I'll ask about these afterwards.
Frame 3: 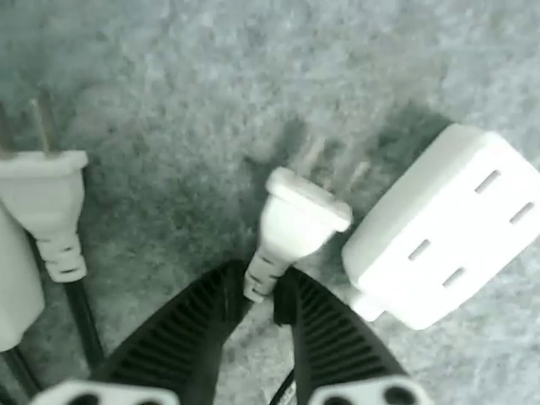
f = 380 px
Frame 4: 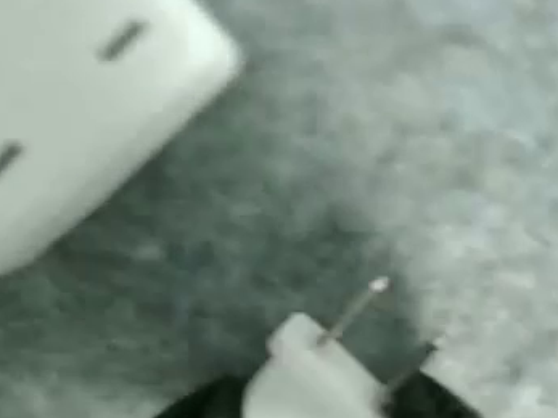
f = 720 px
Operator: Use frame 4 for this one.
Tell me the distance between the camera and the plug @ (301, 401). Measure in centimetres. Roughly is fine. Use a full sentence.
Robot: In camera coordinates, the plug @ (301, 401) has a depth of 11 cm.
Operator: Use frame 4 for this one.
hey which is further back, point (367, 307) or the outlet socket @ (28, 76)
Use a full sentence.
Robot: Of point (367, 307) and the outlet socket @ (28, 76), the one farther from the camera is point (367, 307).
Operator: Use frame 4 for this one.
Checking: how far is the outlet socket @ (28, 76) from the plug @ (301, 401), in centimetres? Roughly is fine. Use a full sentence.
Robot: The outlet socket @ (28, 76) and the plug @ (301, 401) sit about 6 cm from each other.
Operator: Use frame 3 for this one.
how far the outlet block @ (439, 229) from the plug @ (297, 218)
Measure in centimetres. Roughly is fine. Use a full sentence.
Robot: The vector from the outlet block @ (439, 229) to the plug @ (297, 218) has a length of 4 cm.
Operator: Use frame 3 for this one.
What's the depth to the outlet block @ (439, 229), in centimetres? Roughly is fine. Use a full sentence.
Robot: From where the picture was taken, the outlet block @ (439, 229) is about 11 cm away.
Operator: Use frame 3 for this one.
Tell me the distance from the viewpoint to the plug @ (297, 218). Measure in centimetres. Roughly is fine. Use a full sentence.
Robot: In camera coordinates, the plug @ (297, 218) has a depth of 12 cm.
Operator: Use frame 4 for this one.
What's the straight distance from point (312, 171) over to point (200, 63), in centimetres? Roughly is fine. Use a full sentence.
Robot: Taking depth into account, point (312, 171) and point (200, 63) are 3 cm apart.
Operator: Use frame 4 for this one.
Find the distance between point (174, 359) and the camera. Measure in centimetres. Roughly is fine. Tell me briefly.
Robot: The z-distance from the camera to point (174, 359) is 12 cm.
